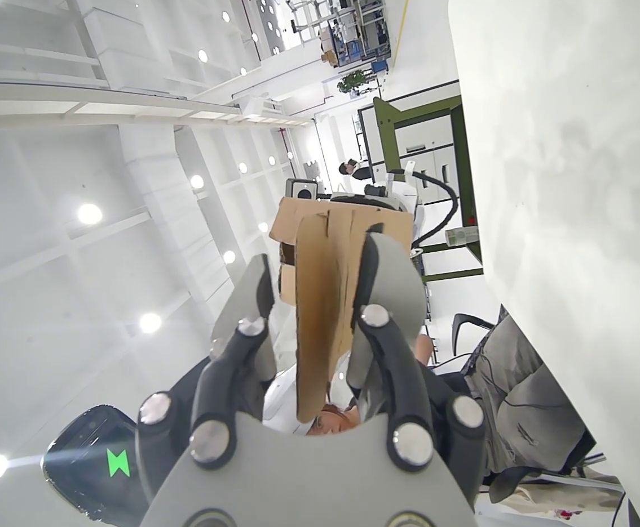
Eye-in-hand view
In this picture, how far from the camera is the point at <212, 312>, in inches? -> 174.5 in
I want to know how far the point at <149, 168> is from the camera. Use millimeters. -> 3862 mm
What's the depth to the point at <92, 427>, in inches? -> 18.9 in
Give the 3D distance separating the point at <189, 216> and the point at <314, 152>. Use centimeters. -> 390.1 cm
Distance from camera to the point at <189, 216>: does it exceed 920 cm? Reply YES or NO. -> NO
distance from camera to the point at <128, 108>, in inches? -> 133.8 in
